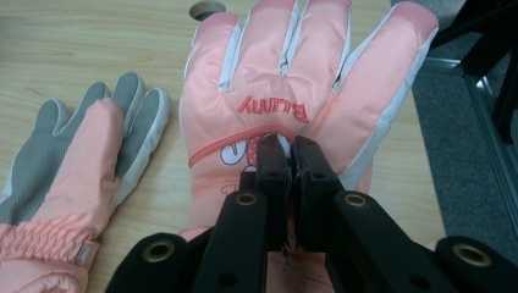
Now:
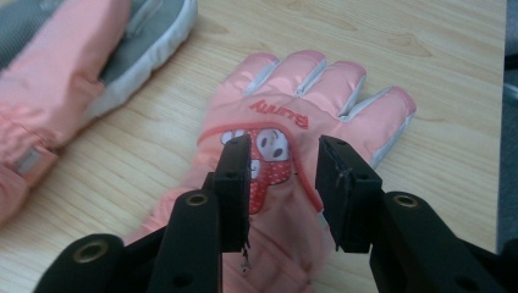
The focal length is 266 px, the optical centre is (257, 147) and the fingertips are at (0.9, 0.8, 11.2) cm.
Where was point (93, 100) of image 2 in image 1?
[115, 193]
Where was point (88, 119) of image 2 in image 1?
[114, 208]
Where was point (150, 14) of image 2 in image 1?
[136, 113]
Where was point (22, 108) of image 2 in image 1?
[71, 216]
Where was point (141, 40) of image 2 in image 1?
[135, 136]
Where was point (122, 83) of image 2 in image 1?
[131, 172]
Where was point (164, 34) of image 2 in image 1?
[152, 126]
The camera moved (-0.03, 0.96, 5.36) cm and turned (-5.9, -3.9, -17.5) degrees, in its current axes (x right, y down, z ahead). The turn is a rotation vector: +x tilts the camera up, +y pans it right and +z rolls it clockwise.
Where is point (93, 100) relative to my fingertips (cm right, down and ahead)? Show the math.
Match in image 1: (115, 193)
Lens distortion: small
Corrected for the turn = (115, 193) rotated by (5.9, 3.9, 17.5) degrees = (135, 124)
Disparity in x = 135 - 93 = 42 px
Pixels from centre = 135 - 257 = -122 px
Depth = (focal length * move right - pixels from centre * move ahead) / disparity = (266 * (-0.03) - (-122) * 5.36) / 42 = (-7.98 - (-653.92)) / 42 = 645.94 / 42 = 15.4 cm
Right of the camera = (x - centre x) * depth / focal length = (93 - 257) * 15.4 / 266 = -9.5 cm
Down from the camera = (y - centre y) * depth / focal length = (100 - 147) * 15.4 / 266 = -2.7 cm
Offset = (right, down, depth) - fingertips = (-9.5, -2.7, 15.4) - (0.9, 0.8, 11.2) = (-10.4, -3.5, 4.2) cm
Between the fingers? no
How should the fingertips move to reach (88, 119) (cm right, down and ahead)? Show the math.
Match in image 1: (114, 208)
Lens distortion: small
Corrected for the turn = (114, 208) rotated by (5.9, 3.9, 17.5) degrees = (131, 138)
Disparity in x = 131 - 88 = 43 px
Pixels from centre = 131 - 257 = -126 px
Depth = (focal length * move right - pixels from centre * move ahead) / disparity = (266 * (-0.03) - (-126) * 5.36) / 43 = (-7.98 - (-675.36)) / 43 = 667.38 / 43 = 15.5 cm
Right of the camera ≈ -10.0 cm
Down from the camera ≈ -1.7 cm
Offset = (right, down, depth) - fingertips = (-10.0, -1.7, 15.5) - (0.9, 0.8, 11.2) = (-10.9, -2.5, 4.3) cm
Between the fingers? no
